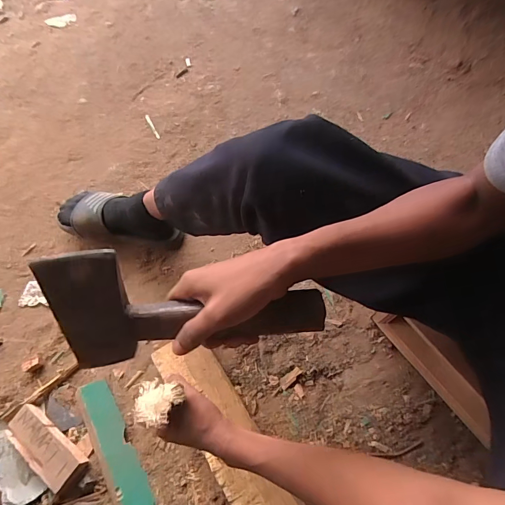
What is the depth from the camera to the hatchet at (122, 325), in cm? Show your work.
Edges: (60, 331), (315, 289)
Actual size across the line of sight: about 23.3 cm
Apparent size = sqrt((315 - 60)^2 + (331 - 289)^2) = 258 px
Focal length: about 370 px
Distance = focal length * actual size / apparent size = 370 * 23.3 / 258 = 33.4 cm
